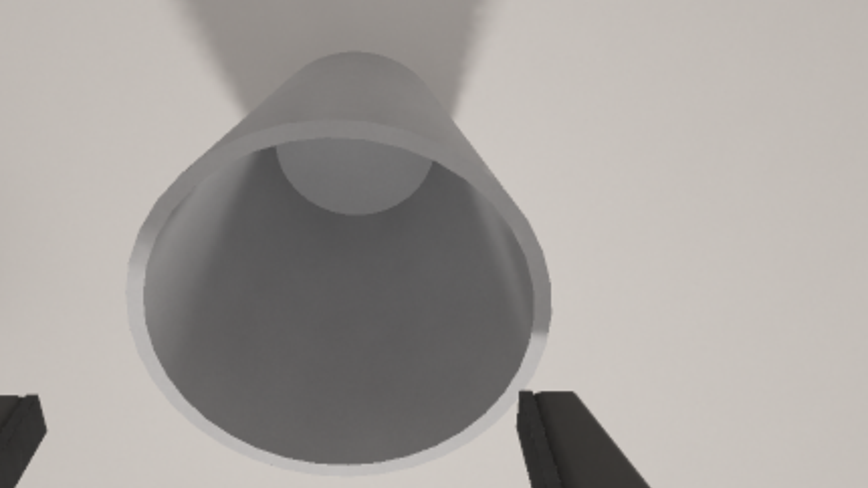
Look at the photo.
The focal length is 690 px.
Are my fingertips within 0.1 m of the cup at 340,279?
Yes
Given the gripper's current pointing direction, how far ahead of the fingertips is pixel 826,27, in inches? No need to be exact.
About 4 in
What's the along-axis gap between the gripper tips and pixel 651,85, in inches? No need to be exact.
About 4 in
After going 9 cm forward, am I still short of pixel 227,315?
No
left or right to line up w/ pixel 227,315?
Left
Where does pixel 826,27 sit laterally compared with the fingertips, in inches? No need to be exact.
Right by 5 in
